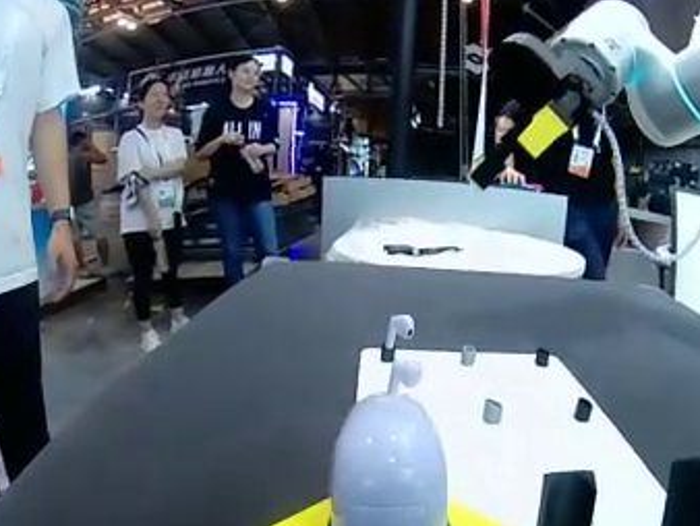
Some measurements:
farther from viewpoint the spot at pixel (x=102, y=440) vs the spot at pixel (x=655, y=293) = spot at pixel (x=655, y=293)
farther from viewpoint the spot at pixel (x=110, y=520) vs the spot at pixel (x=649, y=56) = spot at pixel (x=649, y=56)
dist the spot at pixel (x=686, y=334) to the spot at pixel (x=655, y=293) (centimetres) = 23.2
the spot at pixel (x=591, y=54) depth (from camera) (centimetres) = 38.8
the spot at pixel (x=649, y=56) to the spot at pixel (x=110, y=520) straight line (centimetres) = 63.4
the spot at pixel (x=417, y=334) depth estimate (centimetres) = 39.1
